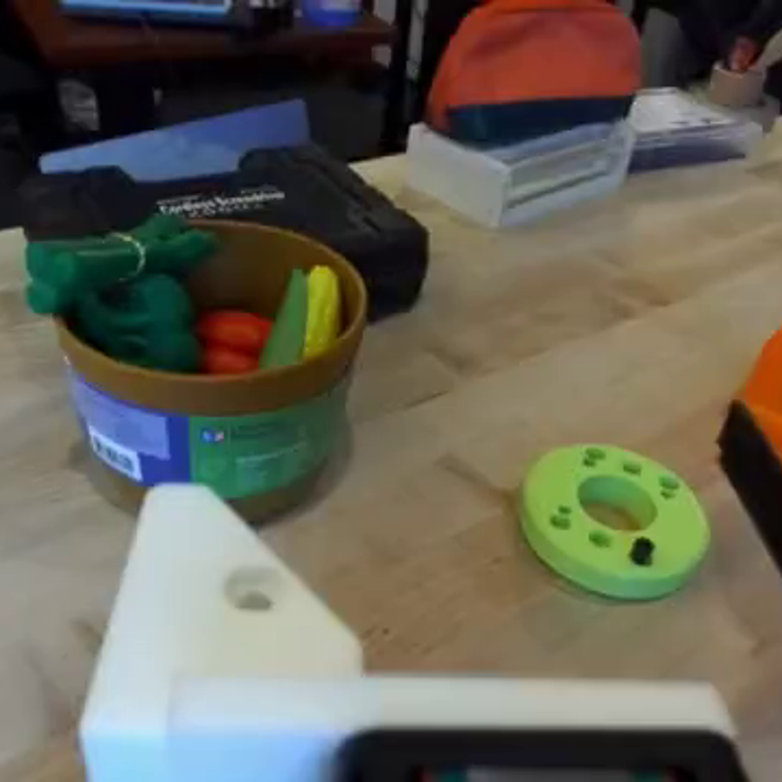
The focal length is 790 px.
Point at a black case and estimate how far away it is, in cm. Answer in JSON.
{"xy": [292, 192], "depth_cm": 53.7}
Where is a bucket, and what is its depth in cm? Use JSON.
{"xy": [235, 433], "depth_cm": 32.7}
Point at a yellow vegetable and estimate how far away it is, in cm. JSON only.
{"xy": [322, 283], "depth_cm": 38.1}
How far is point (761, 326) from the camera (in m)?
0.563
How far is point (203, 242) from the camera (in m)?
0.385
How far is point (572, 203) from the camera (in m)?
0.707
